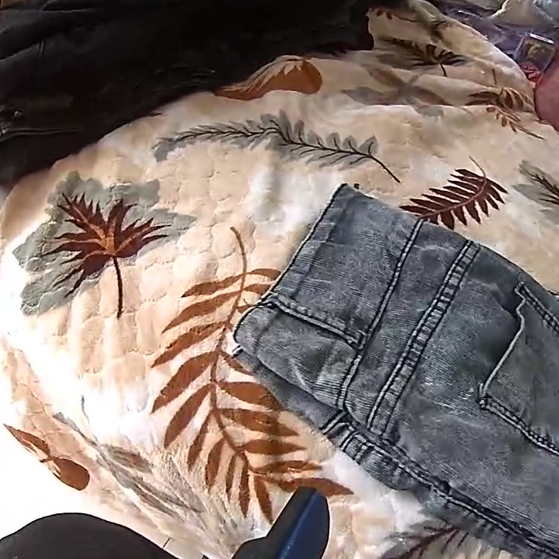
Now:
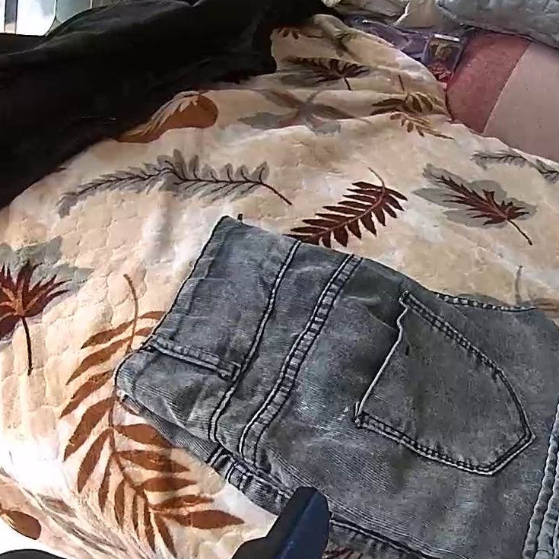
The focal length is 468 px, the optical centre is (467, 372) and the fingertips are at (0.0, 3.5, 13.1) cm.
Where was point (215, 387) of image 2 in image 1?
[344, 353]
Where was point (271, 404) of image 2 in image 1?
[398, 377]
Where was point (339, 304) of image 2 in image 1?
[465, 286]
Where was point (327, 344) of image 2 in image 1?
[455, 323]
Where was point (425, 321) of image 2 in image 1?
[537, 314]
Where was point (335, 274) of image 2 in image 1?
[459, 257]
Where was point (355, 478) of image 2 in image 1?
[480, 458]
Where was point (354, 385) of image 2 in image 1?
[478, 367]
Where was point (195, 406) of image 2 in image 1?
[323, 370]
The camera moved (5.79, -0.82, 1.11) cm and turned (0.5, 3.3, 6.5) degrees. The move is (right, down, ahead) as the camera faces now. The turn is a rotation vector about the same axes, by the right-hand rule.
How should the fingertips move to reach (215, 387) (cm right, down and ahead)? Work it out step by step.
Match in image 1: (344, 353)
Lens distortion: too large to triangulate
Estimated depth ≈ 23.3 cm
Right of the camera ≈ -14.0 cm
Down from the camera ≈ 0.8 cm
Offset = (right, down, depth) − fingertips = (-14.0, 0.8, 23.3) − (0.0, 3.5, 13.1) = (-14.0, -2.7, 10.2) cm
Would the fingertips close on that exact spot? no
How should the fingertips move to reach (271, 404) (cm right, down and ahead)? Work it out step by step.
Match in image 1: (398, 377)
Lens distortion: too large to triangulate
Estimated depth ≈ 24.6 cm
Right of the camera ≈ -11.1 cm
Down from the camera ≈ 1.8 cm
Offset = (right, down, depth) − fingertips = (-11.1, 1.8, 24.6) − (0.0, 3.5, 13.1) = (-11.1, -1.7, 11.5) cm
Would the fingertips close on that exact spot? no
